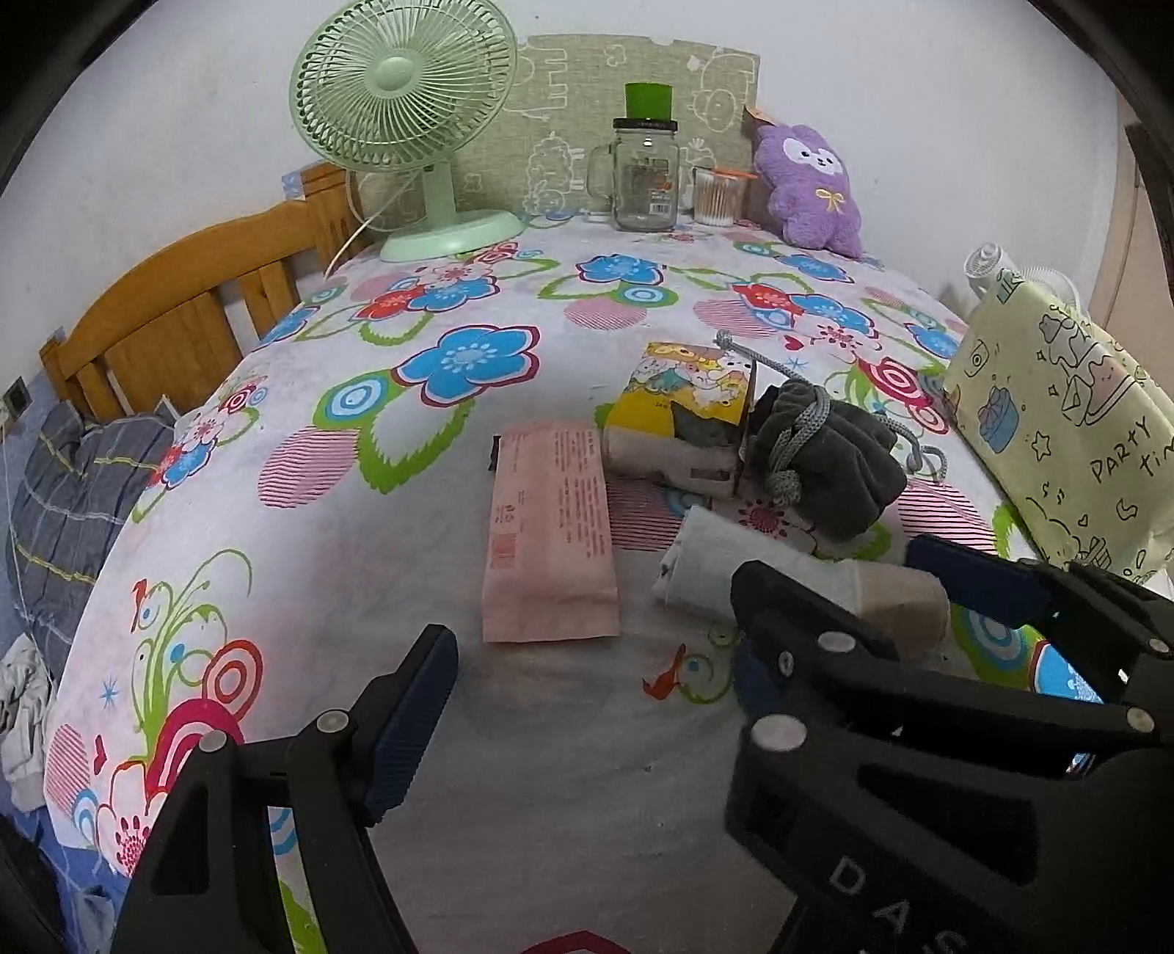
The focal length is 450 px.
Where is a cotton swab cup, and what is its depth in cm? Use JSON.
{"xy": [716, 195], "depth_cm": 45.6}
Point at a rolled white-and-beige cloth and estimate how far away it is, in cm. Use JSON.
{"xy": [726, 565], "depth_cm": 12.0}
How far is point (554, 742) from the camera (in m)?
0.106
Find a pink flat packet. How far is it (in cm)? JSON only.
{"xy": [547, 529], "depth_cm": 14.1}
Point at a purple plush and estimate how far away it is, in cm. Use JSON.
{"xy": [811, 188], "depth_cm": 40.1}
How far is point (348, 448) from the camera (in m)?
0.188
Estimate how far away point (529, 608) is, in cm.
12.7
